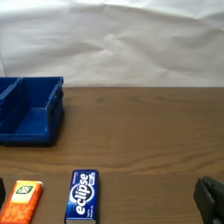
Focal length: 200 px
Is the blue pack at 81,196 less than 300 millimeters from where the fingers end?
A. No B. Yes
B.
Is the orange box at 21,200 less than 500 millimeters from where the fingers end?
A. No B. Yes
B.
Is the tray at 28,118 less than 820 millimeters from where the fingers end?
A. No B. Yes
B.
